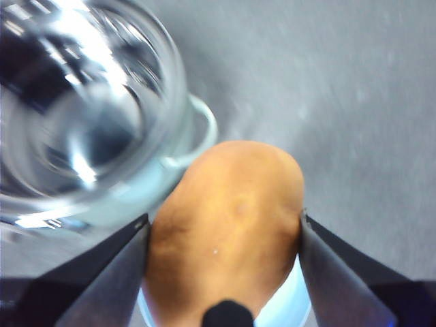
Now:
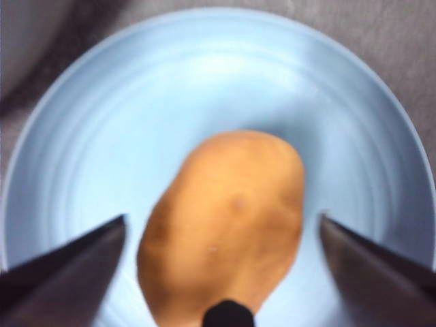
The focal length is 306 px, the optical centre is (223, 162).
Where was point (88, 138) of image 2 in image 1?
hidden
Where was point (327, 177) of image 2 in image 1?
hidden
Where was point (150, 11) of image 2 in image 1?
hidden
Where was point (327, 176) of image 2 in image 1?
hidden
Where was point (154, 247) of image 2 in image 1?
moved
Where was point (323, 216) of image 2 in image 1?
on the gripper
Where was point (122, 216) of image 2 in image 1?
on the gripper
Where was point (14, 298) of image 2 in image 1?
on the gripper
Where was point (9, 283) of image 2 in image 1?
on the gripper
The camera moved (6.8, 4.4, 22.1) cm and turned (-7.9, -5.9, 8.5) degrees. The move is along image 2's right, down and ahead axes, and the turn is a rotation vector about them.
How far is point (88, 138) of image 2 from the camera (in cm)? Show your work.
Match in image 1: hidden, so can't triangulate
Estimated depth ≈ 16.5 cm
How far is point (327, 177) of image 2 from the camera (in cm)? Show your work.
Match in image 1: hidden, so can't triangulate
Estimated depth ≈ 15.8 cm
